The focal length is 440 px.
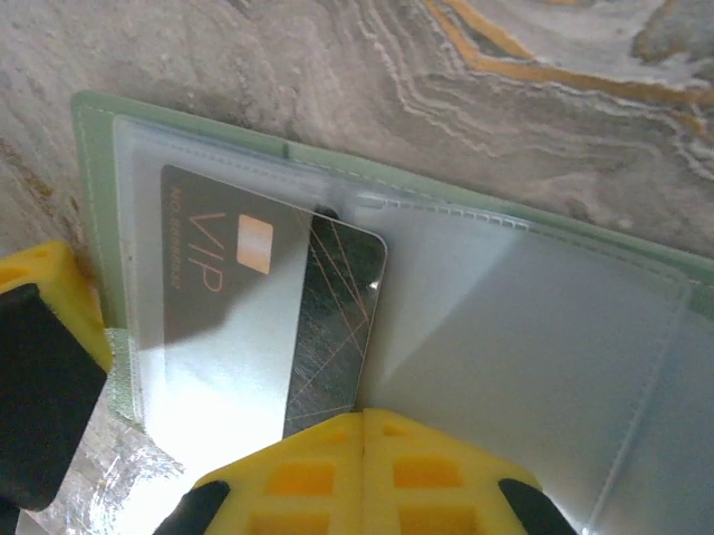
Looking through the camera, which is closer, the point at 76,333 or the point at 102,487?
the point at 76,333

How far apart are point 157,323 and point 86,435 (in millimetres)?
82

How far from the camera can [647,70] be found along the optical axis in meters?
0.062

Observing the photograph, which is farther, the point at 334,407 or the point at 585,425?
the point at 334,407

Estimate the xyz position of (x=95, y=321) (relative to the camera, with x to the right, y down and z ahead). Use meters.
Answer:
(-0.075, 0.015, 0.123)

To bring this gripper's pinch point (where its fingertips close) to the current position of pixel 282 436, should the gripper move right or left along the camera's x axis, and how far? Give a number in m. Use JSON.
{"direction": "left", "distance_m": 0.021}

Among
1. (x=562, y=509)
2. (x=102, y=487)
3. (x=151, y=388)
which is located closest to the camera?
(x=562, y=509)

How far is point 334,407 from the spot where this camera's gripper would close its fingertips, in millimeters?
13

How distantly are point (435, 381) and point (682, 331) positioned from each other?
1.72 inches

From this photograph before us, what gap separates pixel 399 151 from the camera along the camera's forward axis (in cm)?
8.1

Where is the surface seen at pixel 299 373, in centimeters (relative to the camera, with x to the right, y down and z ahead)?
(-1.4, 2.6, 10.6)

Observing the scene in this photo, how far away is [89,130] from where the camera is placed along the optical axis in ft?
0.384

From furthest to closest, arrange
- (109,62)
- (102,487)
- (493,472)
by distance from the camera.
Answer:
(102,487) → (109,62) → (493,472)

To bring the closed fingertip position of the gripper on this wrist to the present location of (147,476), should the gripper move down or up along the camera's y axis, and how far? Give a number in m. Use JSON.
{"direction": "down", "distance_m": 0.041}

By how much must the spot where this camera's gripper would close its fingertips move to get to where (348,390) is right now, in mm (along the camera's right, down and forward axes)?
(-3, -7, 7)

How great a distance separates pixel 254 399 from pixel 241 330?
2.0cm

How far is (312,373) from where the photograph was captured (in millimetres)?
104

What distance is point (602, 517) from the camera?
8.3 centimetres

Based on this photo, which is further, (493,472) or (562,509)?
(562,509)

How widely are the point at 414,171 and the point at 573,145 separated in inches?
1.06

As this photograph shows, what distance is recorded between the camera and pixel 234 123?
0.096 m

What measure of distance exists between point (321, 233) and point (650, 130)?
0.195 ft

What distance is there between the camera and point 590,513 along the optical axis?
8.4 cm

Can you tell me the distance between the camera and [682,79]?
60 millimetres

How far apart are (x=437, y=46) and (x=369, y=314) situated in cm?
5.2

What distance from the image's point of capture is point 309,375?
0.341ft

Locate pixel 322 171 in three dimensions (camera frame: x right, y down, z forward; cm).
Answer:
(-0.7, -2.0, 8.9)
